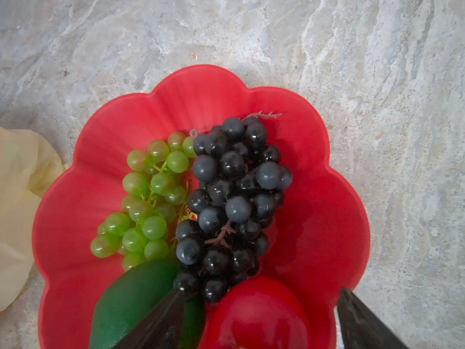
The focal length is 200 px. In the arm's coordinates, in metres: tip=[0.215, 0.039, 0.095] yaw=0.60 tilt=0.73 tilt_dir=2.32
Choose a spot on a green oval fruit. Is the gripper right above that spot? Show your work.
Green oval fruit: pixel (128, 302)
Where the gripper would land: (270, 271)
Gap right in the picture ~ -0.082 m
Gap up in the picture ~ -0.010 m
Picture right, in the arm's axes = (cos(yaw), sin(yaw)) = (cos(0.60), sin(0.60)) = (0.825, 0.565)
Picture up, in the arm's axes = (-sin(yaw), cos(yaw)) = (-0.565, 0.825)
Move = gap right * picture right + gap up * picture up = -0.082 * (0.825, 0.565) + (-0.010) * (-0.565, 0.825) = (-0.062, -0.055) m
Goal = tip + move = (0.215, 0.039) + (-0.062, -0.055) = (0.153, -0.016) m
Distance to move = sqrt((-0.062)**2 + (-0.055)**2) = 0.083 m
Lined up (within 0.02 m)? 0.083 >= 0.02, so no
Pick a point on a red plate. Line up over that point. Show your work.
Red plate: pixel (198, 90)
Where the gripper would land: (270, 271)
Gap right in the picture ~ -0.061 m
Gap up in the picture ~ 0.146 m
Picture right, in the arm's axes = (cos(yaw), sin(yaw)) = (cos(0.60), sin(0.60)) = (0.825, 0.565)
Picture up, in the arm's axes = (-sin(yaw), cos(yaw)) = (-0.565, 0.825)
Move = gap right * picture right + gap up * picture up = -0.061 * (0.825, 0.565) + 0.146 * (-0.565, 0.825) = (-0.133, 0.086) m
Goal = tip + move = (0.215, 0.039) + (-0.133, 0.086) = (0.082, 0.125) m
Distance to move = sqrt((-0.133)**2 + 0.086**2) = 0.158 m
Lined up before moving (within 0.02 m)? 0.158 >= 0.02, so no
